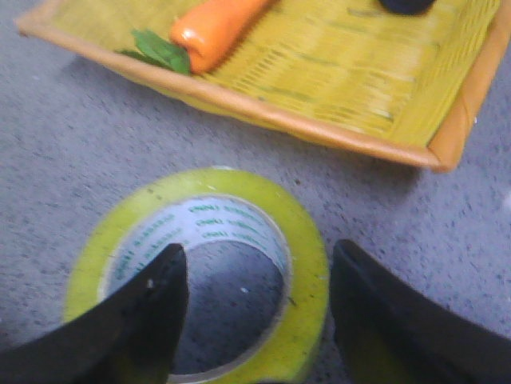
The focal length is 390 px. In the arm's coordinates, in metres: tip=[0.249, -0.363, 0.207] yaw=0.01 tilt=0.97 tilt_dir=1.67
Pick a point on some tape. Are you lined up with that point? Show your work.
Tape: pixel (192, 208)
Spot straight below the gripper: (263, 323)
Error right in the image ≈ -0.036 m
Error up in the image ≈ 0.057 m
Image right, in the arm's axes = (cos(yaw), sin(yaw)) = (cos(0.01), sin(0.01)) = (1.000, 0.010)
Image up, in the arm's axes = (-sin(yaw), cos(yaw)) = (-0.010, 1.000)
Move = error right · image right + error up · image up = -0.036 · (1.000, 0.010) + 0.057 · (-0.010, 1.000) = (-0.037, 0.057) m
Goal = tip + move = (0.249, -0.363) + (-0.037, 0.057) = (0.212, -0.306) m
Distance to move = √((-0.037)² + 0.057²) = 0.068 m
Lined up (within 0.02 m)? 0.068 ≥ 0.02, so no
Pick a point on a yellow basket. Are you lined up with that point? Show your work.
Yellow basket: pixel (338, 74)
Spot straight below the gripper: (263, 323)
Error right in the image ≈ 0.050 m
Error up in the image ≈ 0.185 m
Image right, in the arm's axes = (cos(yaw), sin(yaw)) = (cos(0.01), sin(0.01)) = (1.000, 0.010)
Image up, in the arm's axes = (-sin(yaw), cos(yaw)) = (-0.010, 1.000)
Move = error right · image right + error up · image up = 0.050 · (1.000, 0.010) + 0.185 · (-0.010, 1.000) = (0.048, 0.185) m
Goal = tip + move = (0.249, -0.363) + (0.048, 0.185) = (0.297, -0.178) m
Distance to move = √(0.048² + 0.185²) = 0.191 m
Lined up (within 0.02 m)? 0.191 ≥ 0.02, so no
